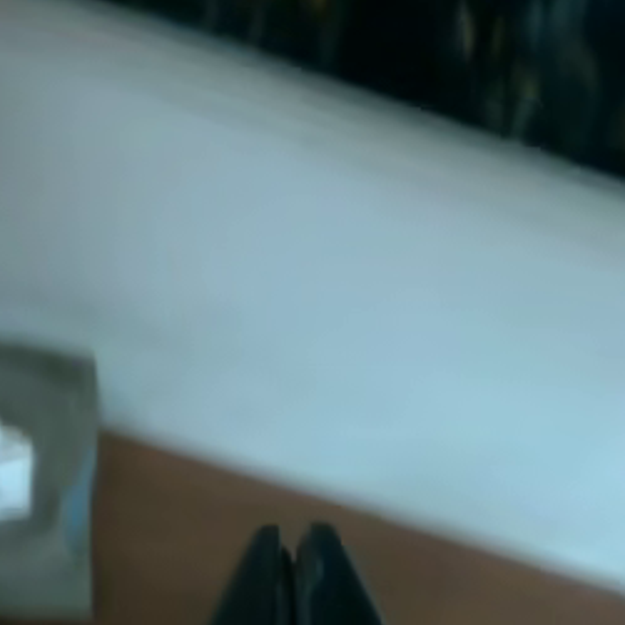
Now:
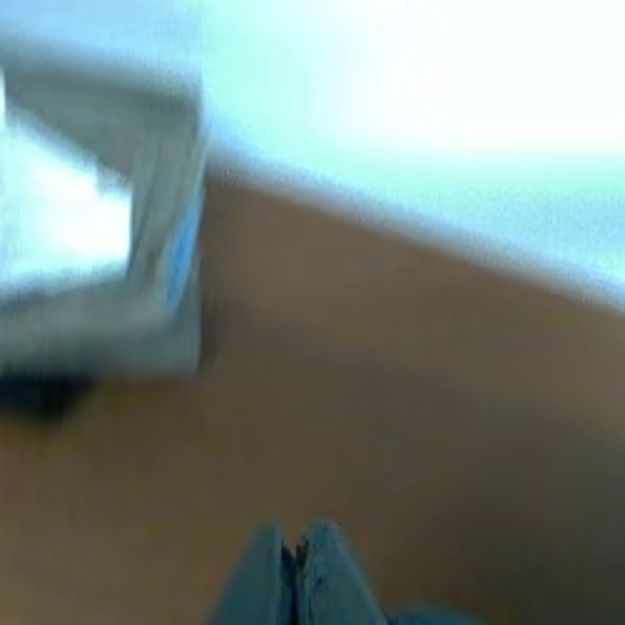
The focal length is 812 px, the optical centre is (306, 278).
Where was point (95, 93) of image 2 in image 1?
[4, 361]
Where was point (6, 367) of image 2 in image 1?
out of view
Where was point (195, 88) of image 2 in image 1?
[94, 357]
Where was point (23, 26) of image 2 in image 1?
out of view
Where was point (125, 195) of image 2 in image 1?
[27, 446]
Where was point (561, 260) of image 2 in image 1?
[421, 505]
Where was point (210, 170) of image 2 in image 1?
[104, 432]
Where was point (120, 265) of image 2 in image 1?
[21, 509]
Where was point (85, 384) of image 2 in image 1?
out of view
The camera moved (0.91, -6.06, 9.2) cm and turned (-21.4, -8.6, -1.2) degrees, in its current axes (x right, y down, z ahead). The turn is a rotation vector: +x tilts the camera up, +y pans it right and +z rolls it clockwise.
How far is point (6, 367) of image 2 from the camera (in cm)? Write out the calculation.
Same point in image 1: out of view, so can't triangulate
Depth by eye: about 55.1 cm
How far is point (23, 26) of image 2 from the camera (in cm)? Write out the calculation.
Same point in image 1: out of view, so can't triangulate
Depth by eye: about 67.5 cm
